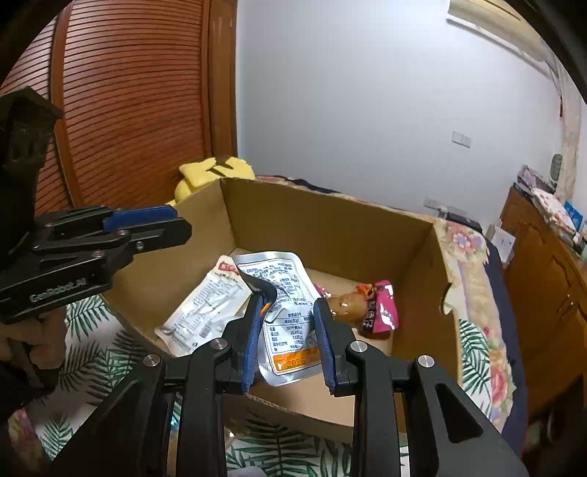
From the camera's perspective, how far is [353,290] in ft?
1.02

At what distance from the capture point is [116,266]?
0.09m

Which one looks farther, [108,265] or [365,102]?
[365,102]

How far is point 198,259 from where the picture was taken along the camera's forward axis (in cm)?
30.0

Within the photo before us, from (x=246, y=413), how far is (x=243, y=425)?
0.047ft

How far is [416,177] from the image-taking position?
1562mm

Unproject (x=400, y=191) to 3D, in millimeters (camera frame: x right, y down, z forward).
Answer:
(951, -435, 1690)

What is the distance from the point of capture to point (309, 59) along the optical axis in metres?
1.34

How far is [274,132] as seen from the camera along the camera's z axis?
184.8cm

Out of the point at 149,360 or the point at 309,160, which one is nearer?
the point at 149,360

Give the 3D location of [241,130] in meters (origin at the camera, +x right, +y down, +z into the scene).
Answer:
(-0.445, -1.092, 1.957)

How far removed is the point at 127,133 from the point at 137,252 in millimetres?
797

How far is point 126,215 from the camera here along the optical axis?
0.14 m

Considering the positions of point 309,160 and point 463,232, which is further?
point 309,160

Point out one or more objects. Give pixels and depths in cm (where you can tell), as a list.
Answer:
- pink snack [378, 308]: 25.2 cm
- orange-labelled pouch [290, 330]: 12.5 cm
- leaf-print cloth [95, 352]
- cardboard box [330, 235]: 29.9 cm

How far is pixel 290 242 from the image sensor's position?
0.33 meters

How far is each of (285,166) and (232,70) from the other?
3.470 feet

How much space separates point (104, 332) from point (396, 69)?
1972 mm
